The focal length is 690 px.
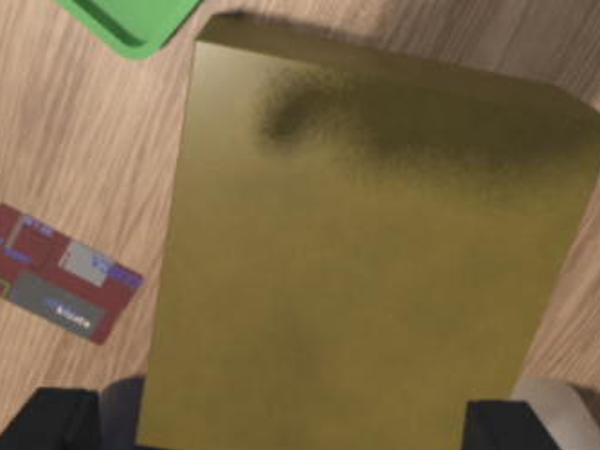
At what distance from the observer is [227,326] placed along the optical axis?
316mm

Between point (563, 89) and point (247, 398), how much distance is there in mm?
213

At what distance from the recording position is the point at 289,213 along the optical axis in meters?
0.293

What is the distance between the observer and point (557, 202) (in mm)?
293

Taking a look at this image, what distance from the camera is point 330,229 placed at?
296 millimetres

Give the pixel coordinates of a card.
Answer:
[51, 274]

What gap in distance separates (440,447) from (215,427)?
4.40 inches

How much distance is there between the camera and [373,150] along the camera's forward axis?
0.282m

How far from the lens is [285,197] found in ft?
0.951

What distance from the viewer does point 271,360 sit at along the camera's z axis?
32.4cm

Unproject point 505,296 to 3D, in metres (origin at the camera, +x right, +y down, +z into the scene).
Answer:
(0.092, 0.032, 0.312)

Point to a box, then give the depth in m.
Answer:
(355, 251), 0.301 m

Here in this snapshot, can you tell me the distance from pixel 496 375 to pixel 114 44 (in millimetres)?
235

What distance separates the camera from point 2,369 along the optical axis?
40.6cm

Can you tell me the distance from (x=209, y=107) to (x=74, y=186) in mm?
122

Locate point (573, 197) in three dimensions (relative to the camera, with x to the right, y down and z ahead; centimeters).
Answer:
(11.5, -1.2, 29.2)
